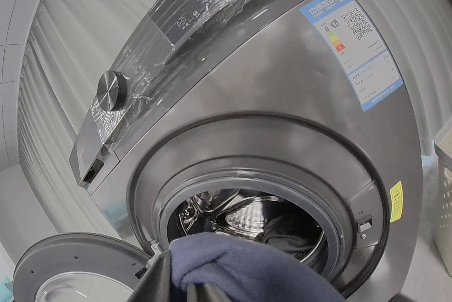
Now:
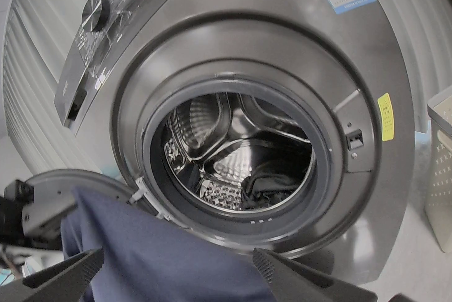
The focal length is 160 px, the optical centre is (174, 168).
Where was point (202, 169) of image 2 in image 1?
[214, 221]
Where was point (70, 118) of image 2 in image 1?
[86, 181]
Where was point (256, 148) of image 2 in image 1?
[267, 202]
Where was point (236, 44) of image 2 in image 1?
[256, 143]
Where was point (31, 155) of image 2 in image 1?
[42, 189]
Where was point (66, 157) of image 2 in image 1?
[77, 195]
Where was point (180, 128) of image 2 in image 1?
hidden
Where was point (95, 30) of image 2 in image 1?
[112, 109]
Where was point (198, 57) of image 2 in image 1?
[217, 152]
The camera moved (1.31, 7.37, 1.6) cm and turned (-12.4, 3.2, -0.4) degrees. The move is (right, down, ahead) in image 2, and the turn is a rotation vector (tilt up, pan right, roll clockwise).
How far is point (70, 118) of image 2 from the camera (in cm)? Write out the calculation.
Match in image 1: (86, 181)
Lens distortion: too large to triangulate
Depth by eye ≈ 33.9 cm
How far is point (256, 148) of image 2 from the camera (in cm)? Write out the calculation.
Match in image 1: (267, 202)
Lens distortion: too large to triangulate
Depth by eye ≈ 47.4 cm
